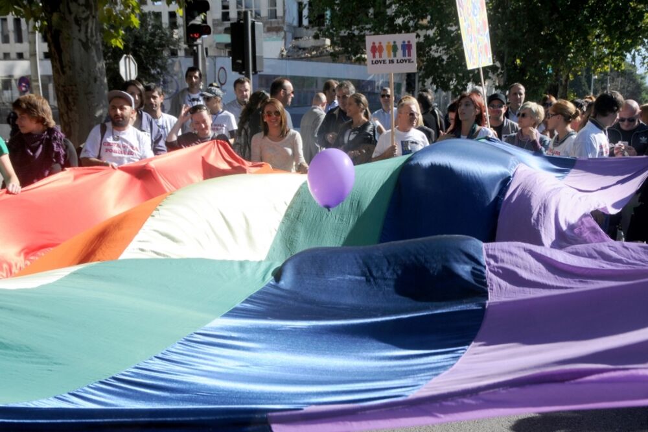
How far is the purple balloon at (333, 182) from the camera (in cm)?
483.6
